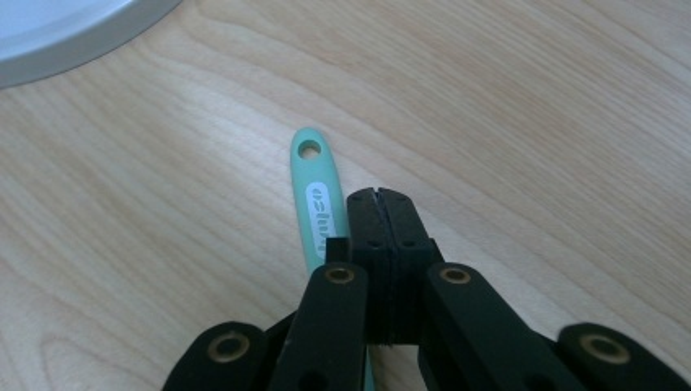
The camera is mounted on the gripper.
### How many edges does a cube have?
Twelve edges

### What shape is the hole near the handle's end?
Round

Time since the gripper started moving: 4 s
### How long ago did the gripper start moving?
The gripper started moving 4 s ago.

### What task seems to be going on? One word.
Grasping

### Camera-to-teal handle seen at (315, 188) range? Tell me briefly.
Its depth is about 11 centimeters.

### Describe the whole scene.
A black gripper with its jaws together is over a light wood-grain surface. A teal handle with a pale label lies partly hidden beneath it. The edge of a white or grey curved object shows in the top left corner.

